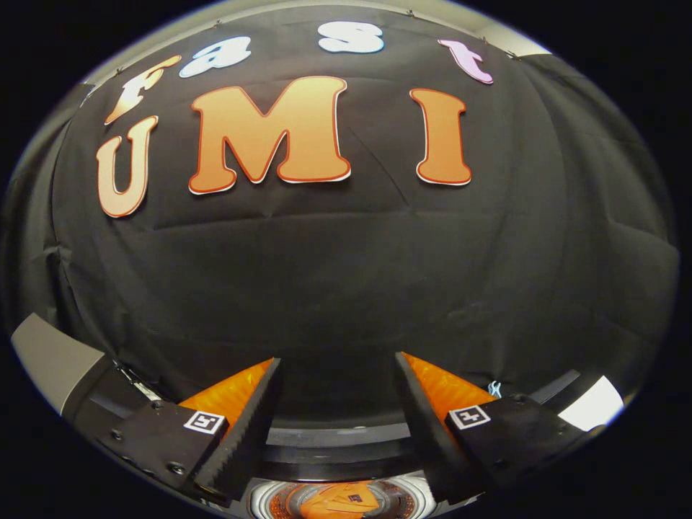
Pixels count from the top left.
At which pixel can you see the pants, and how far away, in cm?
I can't find the pants in this picture.
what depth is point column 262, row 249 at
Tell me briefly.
The range from the camera to point column 262, row 249 is 49.4 centimetres.
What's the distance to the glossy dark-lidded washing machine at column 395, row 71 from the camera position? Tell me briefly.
I can't tell, because I don't see any glossy dark-lidded washing machine.
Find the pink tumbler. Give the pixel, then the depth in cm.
I can't see the pink tumbler here.
